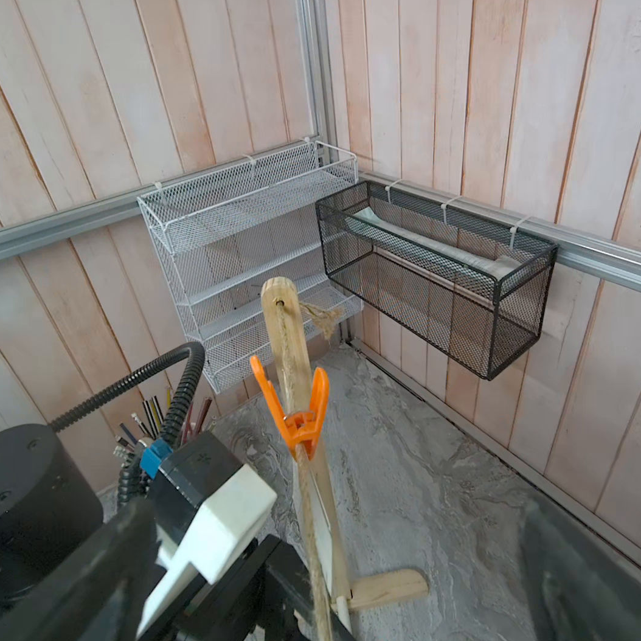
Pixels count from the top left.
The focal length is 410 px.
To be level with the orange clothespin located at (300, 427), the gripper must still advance 9.2 centimeters.
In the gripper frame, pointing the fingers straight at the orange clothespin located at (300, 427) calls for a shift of 2.1 centimeters to the left and 6.3 centimeters down.
